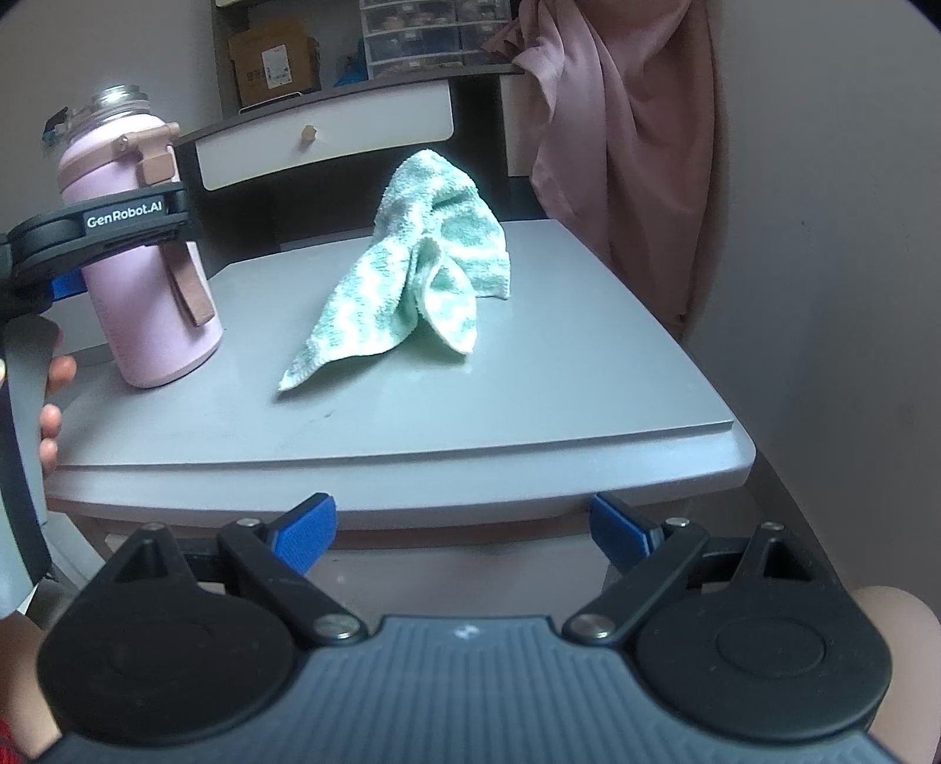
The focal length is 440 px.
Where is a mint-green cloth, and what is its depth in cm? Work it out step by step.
Pixel: (436, 253)
Edge pixels: (351, 268), (476, 336)
Size in the image = √((476 - 351)² + (336 - 268)²) = 142 px
Physical size ≈ 7.2 cm
Depth = focal length × physical size / size in the image = 440 × 7.2 / 142 = 22.3 cm
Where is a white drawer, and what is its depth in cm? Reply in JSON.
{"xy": [406, 115], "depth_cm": 69.9}
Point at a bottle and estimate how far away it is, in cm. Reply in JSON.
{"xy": [154, 308], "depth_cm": 20.8}
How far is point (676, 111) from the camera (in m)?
0.63
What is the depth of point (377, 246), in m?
0.21
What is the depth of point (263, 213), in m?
1.23
